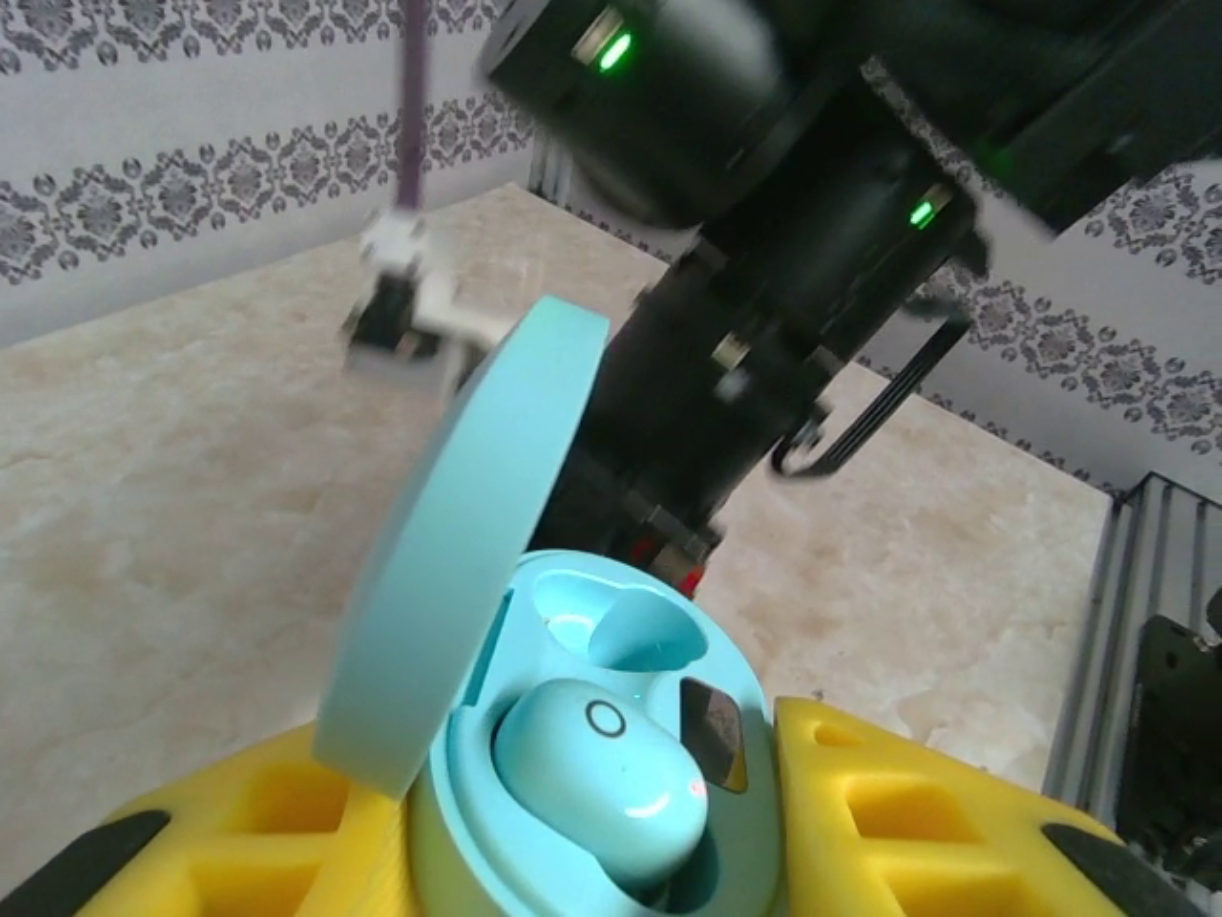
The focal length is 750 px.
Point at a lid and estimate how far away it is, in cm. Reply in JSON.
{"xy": [451, 543], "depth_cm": 6.1}
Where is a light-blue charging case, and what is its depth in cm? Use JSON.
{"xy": [464, 621], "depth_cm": 6.1}
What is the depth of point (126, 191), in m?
0.55
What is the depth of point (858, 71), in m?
0.17
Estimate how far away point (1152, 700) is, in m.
0.48
